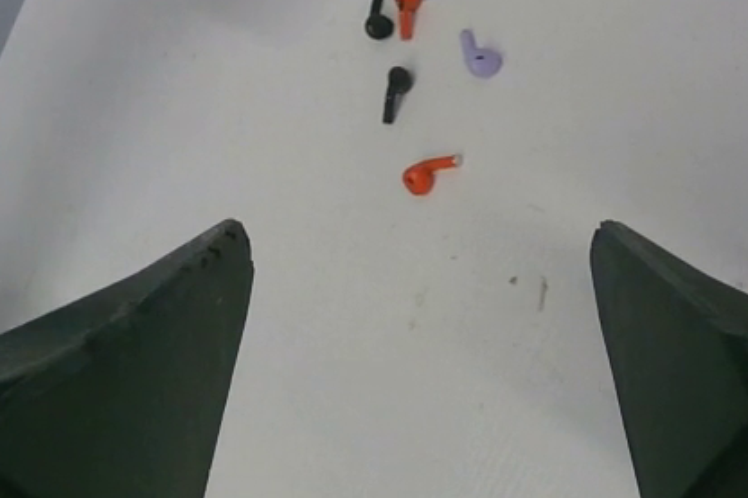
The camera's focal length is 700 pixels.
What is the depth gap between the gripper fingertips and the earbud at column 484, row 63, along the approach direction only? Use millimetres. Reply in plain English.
Still 185 millimeters.
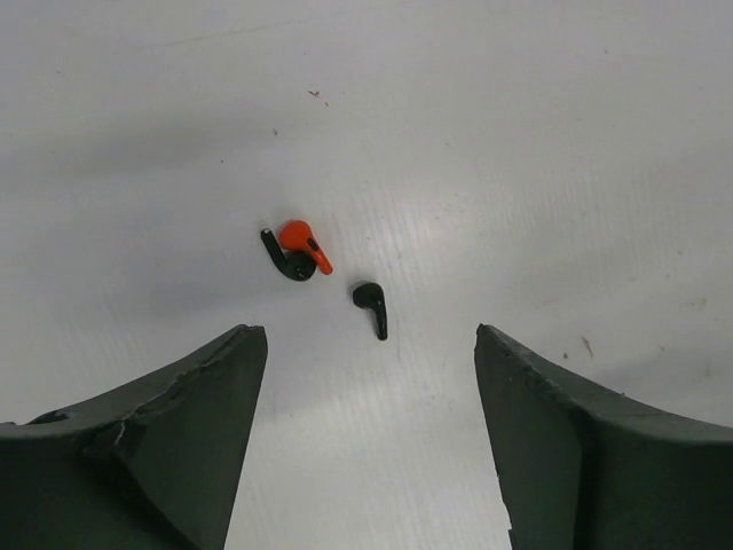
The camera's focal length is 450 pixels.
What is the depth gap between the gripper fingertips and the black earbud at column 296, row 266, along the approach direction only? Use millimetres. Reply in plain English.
Still 65 millimeters.
